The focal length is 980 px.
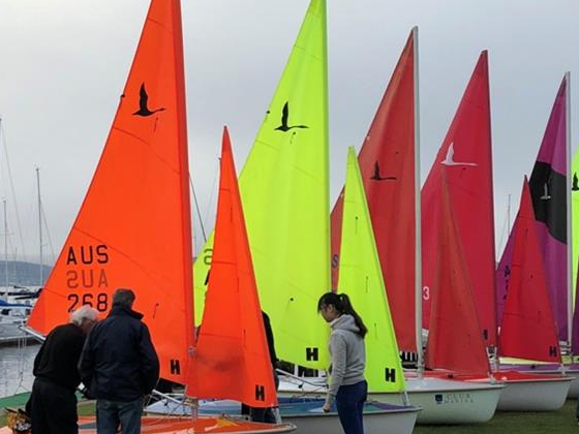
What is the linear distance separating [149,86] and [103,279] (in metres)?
1.94

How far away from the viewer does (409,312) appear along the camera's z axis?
43.9 ft

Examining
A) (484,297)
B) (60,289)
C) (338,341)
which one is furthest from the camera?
(484,297)

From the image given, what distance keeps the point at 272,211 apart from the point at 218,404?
251 cm

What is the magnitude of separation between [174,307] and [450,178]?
7190 mm

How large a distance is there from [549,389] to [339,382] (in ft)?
21.2

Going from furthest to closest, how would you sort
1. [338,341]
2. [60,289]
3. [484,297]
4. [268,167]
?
[484,297], [268,167], [60,289], [338,341]

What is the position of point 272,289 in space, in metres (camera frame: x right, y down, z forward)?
(-0.20, 0.85, 11.48)

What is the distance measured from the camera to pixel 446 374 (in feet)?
42.5

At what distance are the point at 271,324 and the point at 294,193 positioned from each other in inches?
62.5

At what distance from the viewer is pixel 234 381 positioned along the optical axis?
8664mm

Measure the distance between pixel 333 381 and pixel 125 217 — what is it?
2.94 meters

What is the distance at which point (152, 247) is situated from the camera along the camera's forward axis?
941 centimetres

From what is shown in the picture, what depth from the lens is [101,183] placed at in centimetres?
967

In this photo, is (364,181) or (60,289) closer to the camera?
(60,289)

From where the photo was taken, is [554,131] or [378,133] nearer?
[378,133]

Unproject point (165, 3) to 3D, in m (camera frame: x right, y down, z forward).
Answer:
(-1.23, -2.13, 9.79)

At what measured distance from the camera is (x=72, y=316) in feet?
28.1

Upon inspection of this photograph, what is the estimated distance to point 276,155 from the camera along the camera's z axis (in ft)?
39.1

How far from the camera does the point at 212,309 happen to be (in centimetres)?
886

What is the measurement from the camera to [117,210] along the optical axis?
9.59 meters

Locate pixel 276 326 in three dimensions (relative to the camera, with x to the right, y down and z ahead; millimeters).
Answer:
(-148, 1255, 11305)

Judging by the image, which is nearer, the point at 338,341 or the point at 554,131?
the point at 338,341
